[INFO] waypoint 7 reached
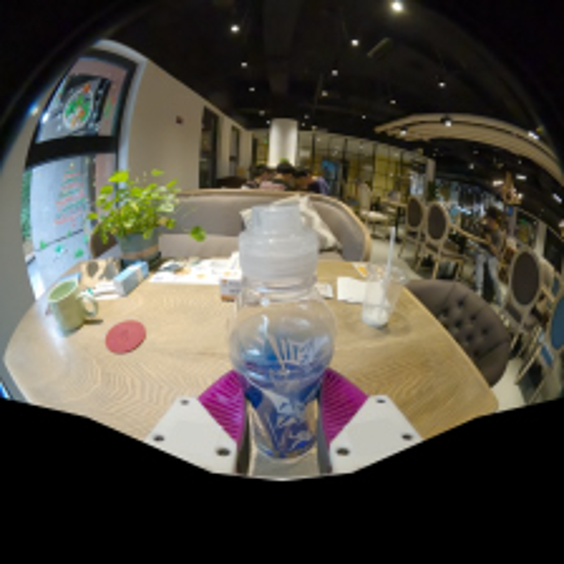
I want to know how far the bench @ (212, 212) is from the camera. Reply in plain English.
In this image, the depth of the bench @ (212, 212) is roughly 1.6 m.

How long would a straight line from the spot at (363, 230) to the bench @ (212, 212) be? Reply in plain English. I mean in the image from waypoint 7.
distance from the spot at (363, 230) to the bench @ (212, 212) is roughly 1.1 m

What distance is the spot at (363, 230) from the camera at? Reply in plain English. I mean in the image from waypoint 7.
The distance between the lens and the spot at (363, 230) is 1.2 m.

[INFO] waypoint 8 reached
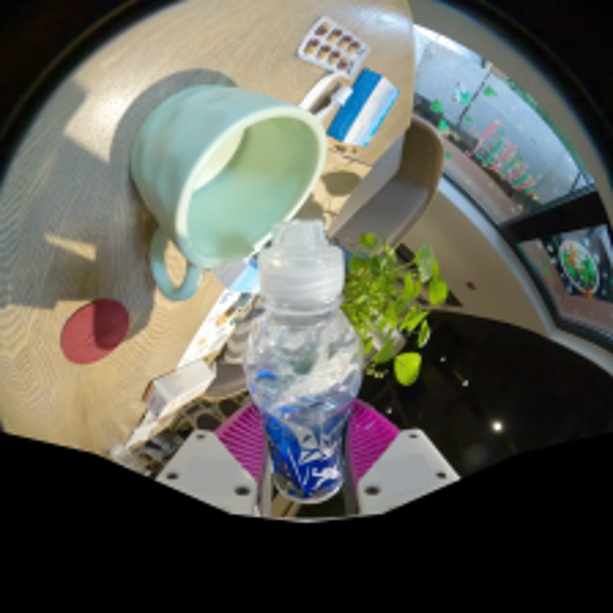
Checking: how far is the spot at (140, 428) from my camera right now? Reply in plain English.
The camera is separated from the spot at (140, 428) by 0.4 m.

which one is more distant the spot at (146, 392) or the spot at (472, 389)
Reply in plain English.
Of the spot at (146, 392) and the spot at (472, 389), the more remote from the camera is the spot at (472, 389).

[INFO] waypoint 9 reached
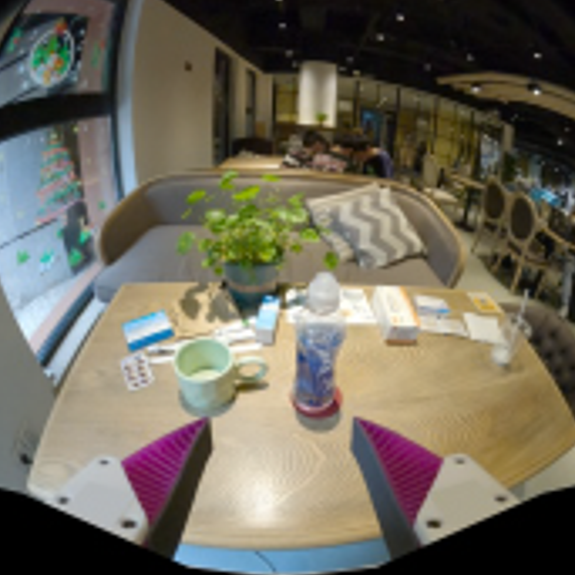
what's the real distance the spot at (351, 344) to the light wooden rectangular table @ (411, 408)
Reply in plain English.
Measured point to point, the spot at (351, 344) and the light wooden rectangular table @ (411, 408) are 0.2 m apart.

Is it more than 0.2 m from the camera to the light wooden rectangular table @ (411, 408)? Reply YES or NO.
YES

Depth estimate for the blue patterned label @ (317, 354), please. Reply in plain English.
The depth at the blue patterned label @ (317, 354) is 0.4 m.

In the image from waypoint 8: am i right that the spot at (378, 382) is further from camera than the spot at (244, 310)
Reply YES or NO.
YES

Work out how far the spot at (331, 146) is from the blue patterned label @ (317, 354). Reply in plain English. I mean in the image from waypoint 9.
The distance of the spot at (331, 146) from the blue patterned label @ (317, 354) is about 2.2 m.

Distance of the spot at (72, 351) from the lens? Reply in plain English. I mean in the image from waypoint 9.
The photo places the spot at (72, 351) at a depth of 0.9 m.

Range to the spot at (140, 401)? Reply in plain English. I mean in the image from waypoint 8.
From where the picture was taken, the spot at (140, 401) is about 0.4 m away.

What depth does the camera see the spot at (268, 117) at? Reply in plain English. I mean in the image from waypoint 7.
Looking through the camera, the spot at (268, 117) is about 4.2 m away.

